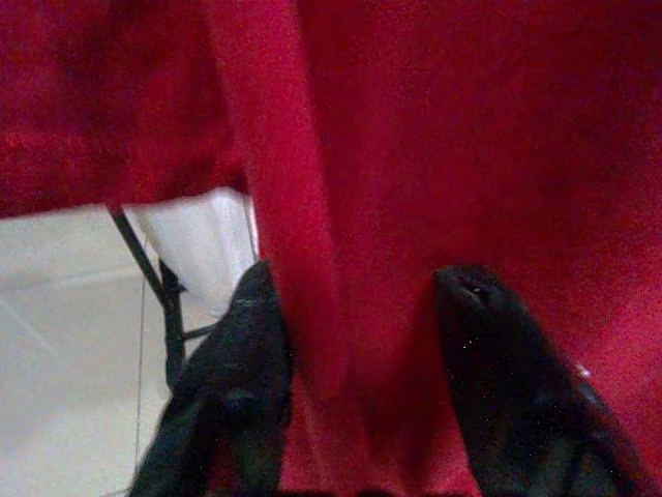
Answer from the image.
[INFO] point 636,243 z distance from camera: 9 cm.
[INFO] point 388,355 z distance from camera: 10 cm.
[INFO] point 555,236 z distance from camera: 9 cm.
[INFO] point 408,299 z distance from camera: 10 cm.
